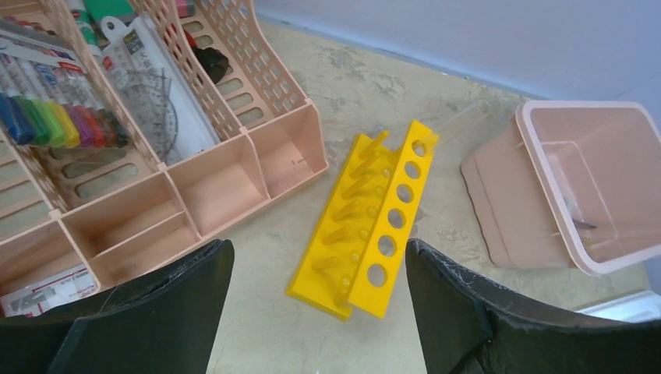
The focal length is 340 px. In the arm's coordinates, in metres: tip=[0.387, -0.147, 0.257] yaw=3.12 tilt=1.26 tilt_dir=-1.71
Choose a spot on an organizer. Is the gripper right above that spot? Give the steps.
Organizer: at (122, 226)
Going straight down, the gripper lands at: (246, 297)
Gap right in the picture ~ -0.127 m
Gap up in the picture ~ 0.059 m
Picture right, in the arm's axes = (cos(yaw), sin(yaw)) = (cos(3.12), sin(3.12)) = (-1.000, 0.022)
Picture up, in the arm's axes = (-sin(yaw), cos(yaw)) = (-0.022, -1.000)
Move = gap right * picture right + gap up * picture up = -0.127 * (-1.000, 0.022) + 0.059 * (-0.022, -1.000) = (0.126, -0.062) m
Target = tip + move = (0.387, -0.147) + (0.126, -0.062) = (0.513, -0.209) m
Length of the move = sqrt(0.126**2 + (-0.062)**2) = 0.140 m
Lined up (within 0.02 m)? 0.140 >= 0.02, so no
